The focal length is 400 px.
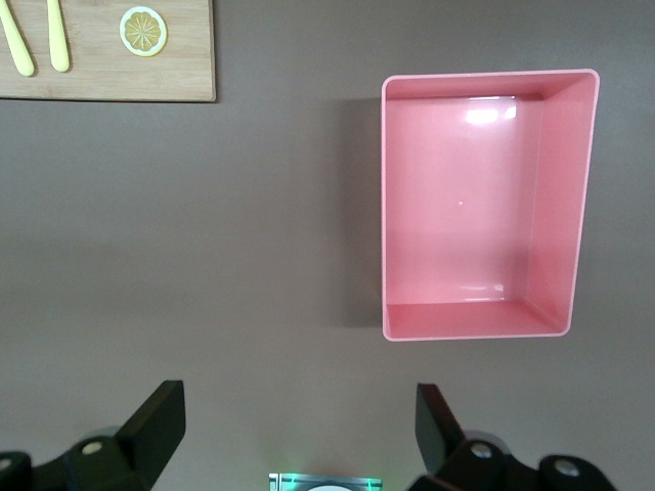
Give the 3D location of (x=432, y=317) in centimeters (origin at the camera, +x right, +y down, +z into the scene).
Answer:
(14.5, 10.0, 56.1)

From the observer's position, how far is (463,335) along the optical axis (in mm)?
513

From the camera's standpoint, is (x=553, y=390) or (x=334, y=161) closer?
(x=334, y=161)

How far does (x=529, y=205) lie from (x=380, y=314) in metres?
0.27

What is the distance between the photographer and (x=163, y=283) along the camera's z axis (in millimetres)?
604

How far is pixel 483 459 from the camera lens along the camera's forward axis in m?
0.10

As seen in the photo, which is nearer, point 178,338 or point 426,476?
point 426,476

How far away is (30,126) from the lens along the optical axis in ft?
1.81

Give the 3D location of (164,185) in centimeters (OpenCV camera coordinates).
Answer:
(-23.9, -8.9, 56.8)

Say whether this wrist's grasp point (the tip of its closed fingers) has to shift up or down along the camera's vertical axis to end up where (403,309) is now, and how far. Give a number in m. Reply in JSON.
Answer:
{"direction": "down", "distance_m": 0.032}

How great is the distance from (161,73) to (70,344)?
1.464ft

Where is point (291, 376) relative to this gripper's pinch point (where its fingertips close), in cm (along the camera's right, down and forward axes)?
(-5.2, 14.9, 47.4)

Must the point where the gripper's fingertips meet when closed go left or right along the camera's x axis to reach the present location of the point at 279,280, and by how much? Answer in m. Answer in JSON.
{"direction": "left", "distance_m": 0.065}

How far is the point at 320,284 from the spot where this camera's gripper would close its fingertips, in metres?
0.44

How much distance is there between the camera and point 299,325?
2.022 ft

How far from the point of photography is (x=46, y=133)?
55.4 centimetres

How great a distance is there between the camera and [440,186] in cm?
56.2

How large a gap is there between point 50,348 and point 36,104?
37.4cm

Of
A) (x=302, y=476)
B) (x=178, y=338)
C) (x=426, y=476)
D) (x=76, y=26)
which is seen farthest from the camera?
(x=302, y=476)

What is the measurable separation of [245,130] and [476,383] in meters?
0.53

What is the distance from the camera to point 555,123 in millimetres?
511

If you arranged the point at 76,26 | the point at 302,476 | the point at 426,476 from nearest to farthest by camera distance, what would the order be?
1. the point at 426,476
2. the point at 76,26
3. the point at 302,476

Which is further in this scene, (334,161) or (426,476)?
(334,161)

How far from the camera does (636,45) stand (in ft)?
1.69

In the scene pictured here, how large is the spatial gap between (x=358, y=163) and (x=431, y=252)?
16.9cm

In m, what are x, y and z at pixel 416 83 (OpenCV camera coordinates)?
(0.100, -0.190, 0.457)

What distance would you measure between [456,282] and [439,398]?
0.49 meters
